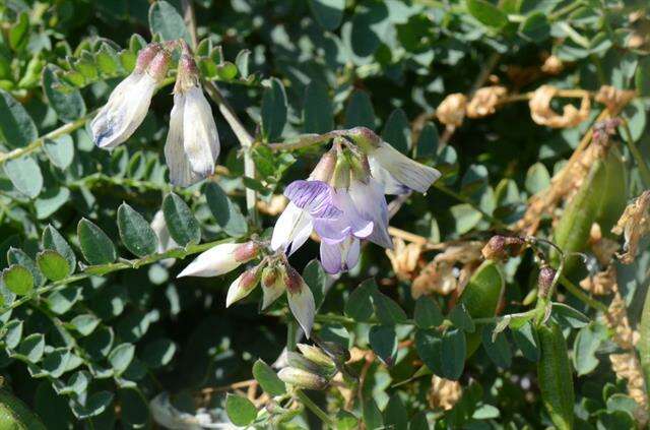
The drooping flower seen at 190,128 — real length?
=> About 18 millimetres, I think.
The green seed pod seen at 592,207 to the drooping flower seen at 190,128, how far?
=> I'd say 64 millimetres.
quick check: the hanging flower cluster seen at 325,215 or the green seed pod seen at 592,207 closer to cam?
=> The hanging flower cluster is the nearer one.
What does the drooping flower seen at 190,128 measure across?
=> roughly 6 millimetres
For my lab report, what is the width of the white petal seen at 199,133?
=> roughly 4 millimetres
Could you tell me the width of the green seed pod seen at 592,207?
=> My estimate is 7 millimetres.
